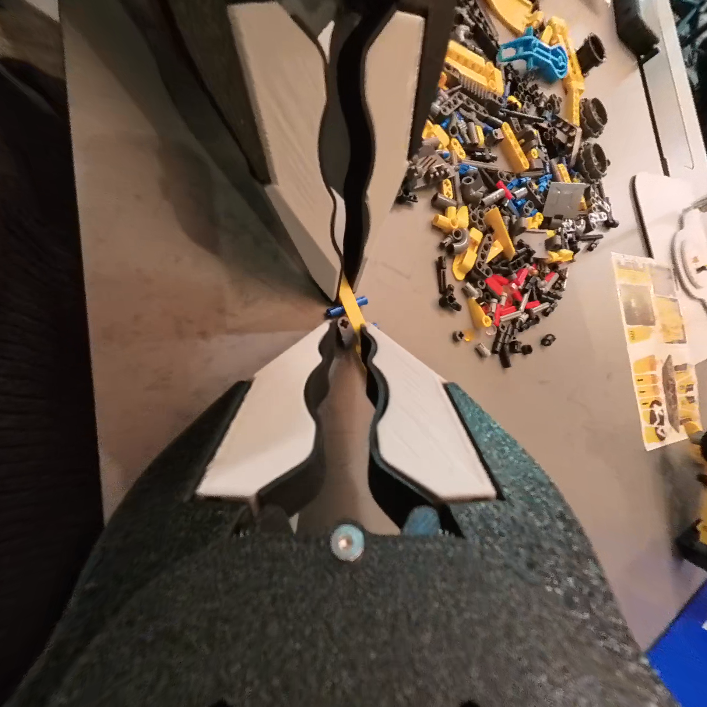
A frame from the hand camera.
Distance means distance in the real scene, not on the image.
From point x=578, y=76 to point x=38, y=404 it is 19 inches.
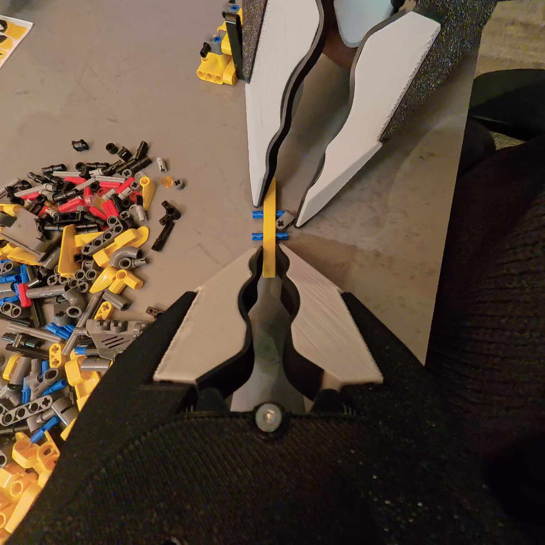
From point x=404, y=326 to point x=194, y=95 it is 9 inches.
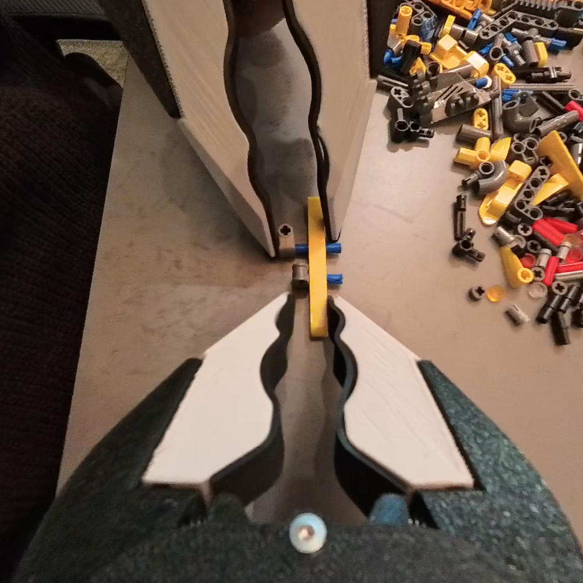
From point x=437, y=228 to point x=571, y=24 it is 6 inches.
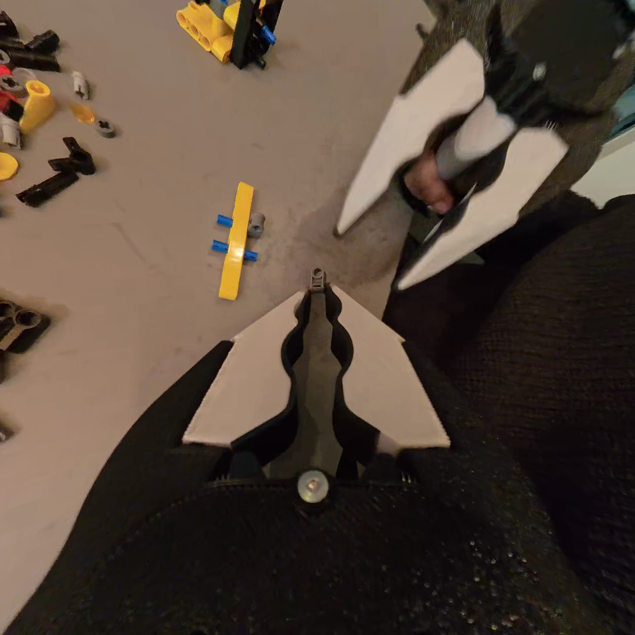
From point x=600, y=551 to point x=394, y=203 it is 9 inches.
